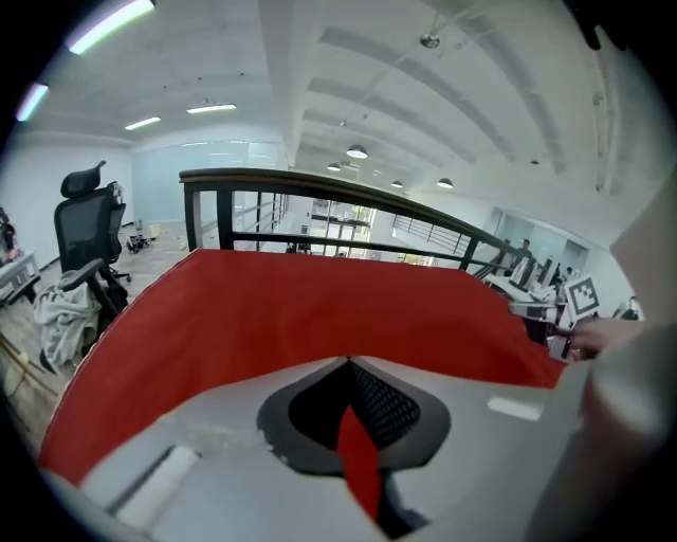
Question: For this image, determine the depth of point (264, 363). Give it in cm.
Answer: approximately 17.6 centimetres

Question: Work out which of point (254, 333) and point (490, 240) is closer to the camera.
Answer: point (254, 333)

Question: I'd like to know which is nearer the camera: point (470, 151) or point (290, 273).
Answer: point (290, 273)

